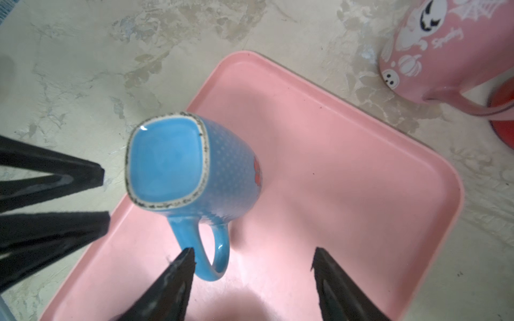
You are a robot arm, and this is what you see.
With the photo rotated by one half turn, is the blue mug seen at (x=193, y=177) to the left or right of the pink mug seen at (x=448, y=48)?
Right

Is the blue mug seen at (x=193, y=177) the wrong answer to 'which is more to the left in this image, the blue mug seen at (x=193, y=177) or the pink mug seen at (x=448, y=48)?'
No

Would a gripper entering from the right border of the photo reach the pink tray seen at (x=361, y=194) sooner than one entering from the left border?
Yes

